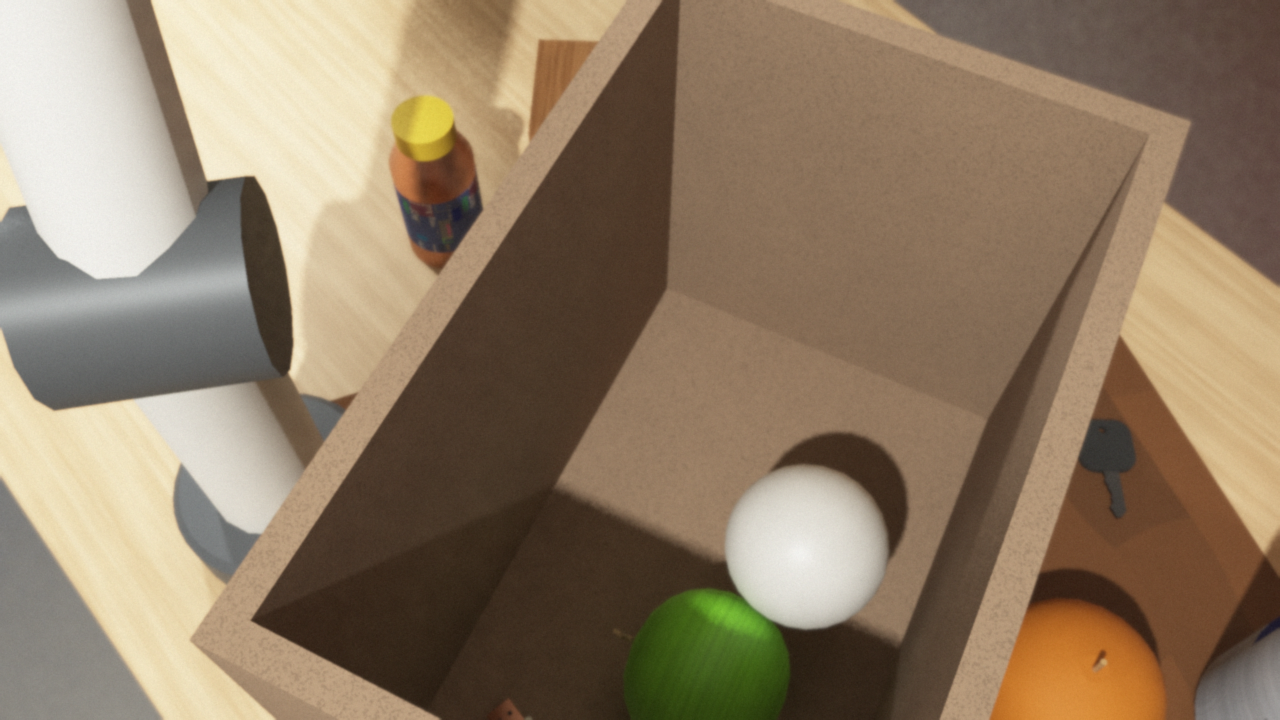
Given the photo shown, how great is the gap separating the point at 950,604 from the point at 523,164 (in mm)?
207

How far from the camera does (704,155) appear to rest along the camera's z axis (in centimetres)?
53.3

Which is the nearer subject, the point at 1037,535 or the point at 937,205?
the point at 1037,535

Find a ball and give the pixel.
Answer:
(807, 546)

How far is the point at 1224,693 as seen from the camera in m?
0.50

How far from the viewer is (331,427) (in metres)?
0.56

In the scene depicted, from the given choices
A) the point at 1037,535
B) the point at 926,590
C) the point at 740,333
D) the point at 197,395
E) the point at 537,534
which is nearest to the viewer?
the point at 1037,535

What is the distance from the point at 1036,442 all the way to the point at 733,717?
177mm

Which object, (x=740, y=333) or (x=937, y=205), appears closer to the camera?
(x=937, y=205)

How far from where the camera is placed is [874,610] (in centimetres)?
55.3

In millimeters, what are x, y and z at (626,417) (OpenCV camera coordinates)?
(-7, 29, 601)

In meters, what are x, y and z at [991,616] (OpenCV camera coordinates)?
(0.096, 0.070, 0.329)

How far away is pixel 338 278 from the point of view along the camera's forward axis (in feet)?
2.12

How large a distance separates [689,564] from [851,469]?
94mm

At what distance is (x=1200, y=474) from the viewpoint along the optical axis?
591 millimetres

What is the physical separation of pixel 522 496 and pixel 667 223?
151 millimetres

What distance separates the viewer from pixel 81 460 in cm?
59.4

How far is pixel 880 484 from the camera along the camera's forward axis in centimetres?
58.4
